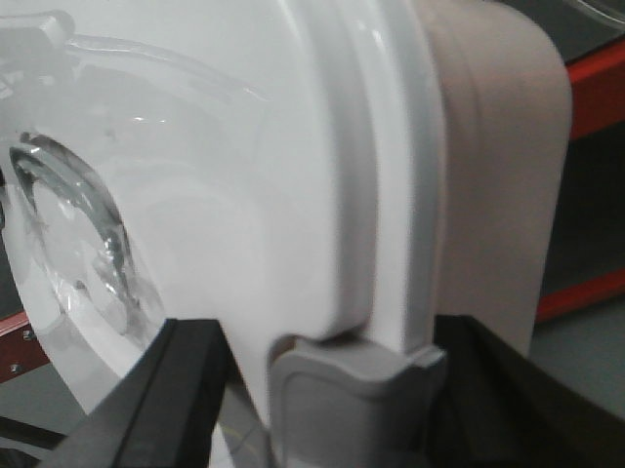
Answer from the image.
For this image, determine the depth of the surface at (158, 269). Answer in mm. 139 millimeters
What is the depth separation between the surface at (276, 206) and the surface at (522, 291), the farther of the two, in mm? 39 millimeters
From this vantage point, how far off is the surface at (111, 308), in mm? 191 millimeters
Range to the surface at (308, 282), in mm? 85 millimeters
What depth would a depth sensor at the camera report for the surface at (25, 27), in mm? 145 millimeters
Tell me how far into the scene the surface at (476, 118) sits, measured from the camera. Answer in mm. 94 millimeters
